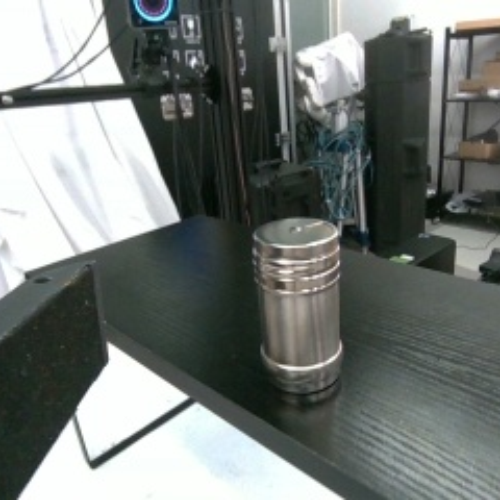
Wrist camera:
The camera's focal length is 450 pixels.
1. Tell me the actual length of the canister. (in centimetres) Answer in JSON.
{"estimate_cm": 9.1}
2. How wide does the canister measure in centimetres? Answer in JSON.
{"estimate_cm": 3.8}
